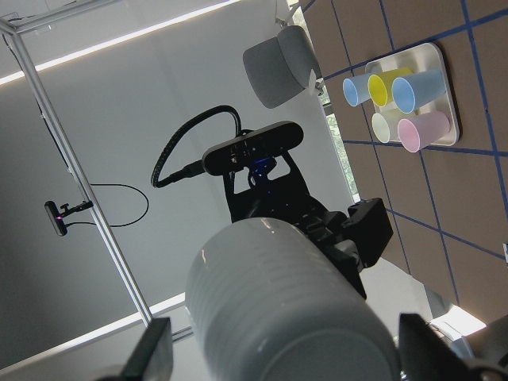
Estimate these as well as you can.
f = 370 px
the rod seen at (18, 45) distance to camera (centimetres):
114.6
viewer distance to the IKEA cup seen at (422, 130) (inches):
29.9
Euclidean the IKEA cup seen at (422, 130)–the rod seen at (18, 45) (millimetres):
1198
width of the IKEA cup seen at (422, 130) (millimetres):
67
